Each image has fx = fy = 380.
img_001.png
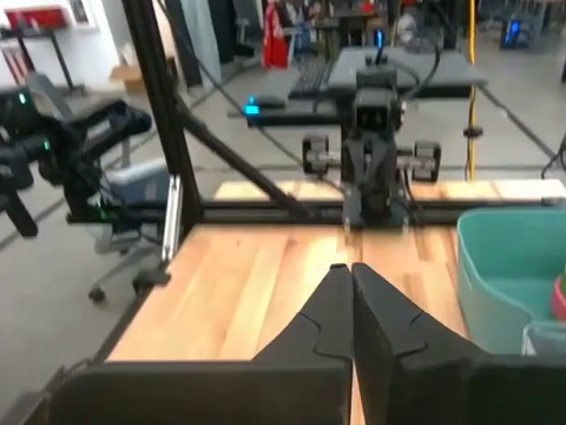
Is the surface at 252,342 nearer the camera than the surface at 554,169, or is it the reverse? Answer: the surface at 252,342
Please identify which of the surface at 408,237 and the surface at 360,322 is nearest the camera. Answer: the surface at 360,322
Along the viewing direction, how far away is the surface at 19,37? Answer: about 15.7 feet
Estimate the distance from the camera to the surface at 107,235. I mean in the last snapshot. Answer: about 5.3 feet
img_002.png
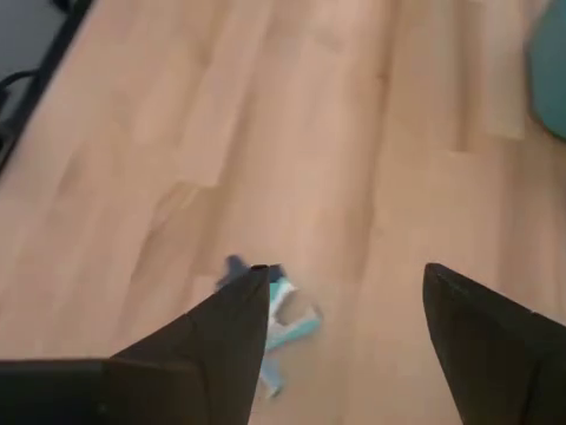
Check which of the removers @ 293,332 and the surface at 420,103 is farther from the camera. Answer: the surface at 420,103
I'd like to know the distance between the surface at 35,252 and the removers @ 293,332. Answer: about 0.8 feet
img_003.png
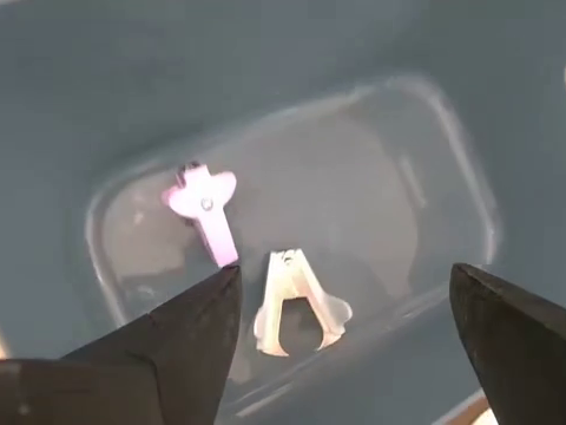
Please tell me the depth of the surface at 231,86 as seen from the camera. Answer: about 0.6 feet
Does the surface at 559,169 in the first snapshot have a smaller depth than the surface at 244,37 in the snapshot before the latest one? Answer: no
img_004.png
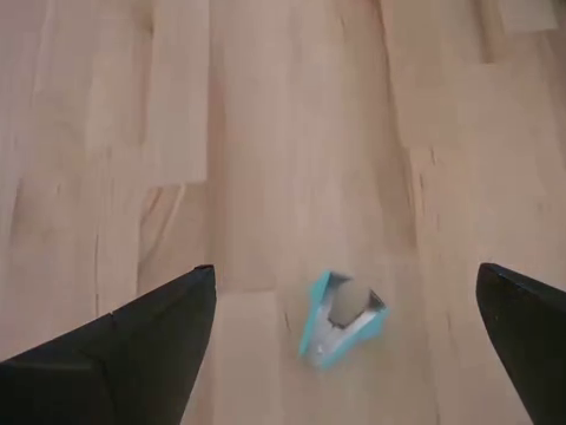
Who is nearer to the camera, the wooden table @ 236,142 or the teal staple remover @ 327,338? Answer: the teal staple remover
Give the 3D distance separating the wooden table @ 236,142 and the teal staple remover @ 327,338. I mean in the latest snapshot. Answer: about 0.5 feet
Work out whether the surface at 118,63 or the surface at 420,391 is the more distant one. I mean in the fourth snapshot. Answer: the surface at 118,63
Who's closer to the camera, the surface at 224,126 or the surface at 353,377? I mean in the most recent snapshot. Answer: the surface at 353,377
